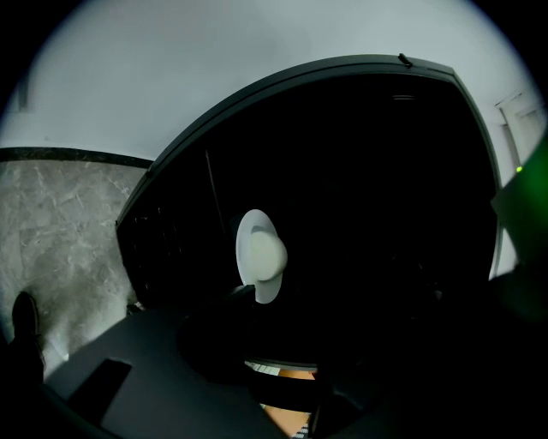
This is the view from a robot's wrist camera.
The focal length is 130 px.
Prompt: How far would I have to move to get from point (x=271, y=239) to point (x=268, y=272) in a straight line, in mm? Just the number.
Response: 48

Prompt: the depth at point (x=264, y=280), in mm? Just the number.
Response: 184

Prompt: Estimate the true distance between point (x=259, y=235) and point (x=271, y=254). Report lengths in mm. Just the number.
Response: 32

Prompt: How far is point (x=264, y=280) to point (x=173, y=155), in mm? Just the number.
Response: 227

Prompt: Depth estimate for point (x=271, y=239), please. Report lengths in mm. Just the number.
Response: 191

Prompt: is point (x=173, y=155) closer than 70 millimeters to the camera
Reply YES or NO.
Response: NO

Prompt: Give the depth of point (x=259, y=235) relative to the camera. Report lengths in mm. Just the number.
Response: 190

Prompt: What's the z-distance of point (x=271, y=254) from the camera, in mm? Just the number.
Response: 184

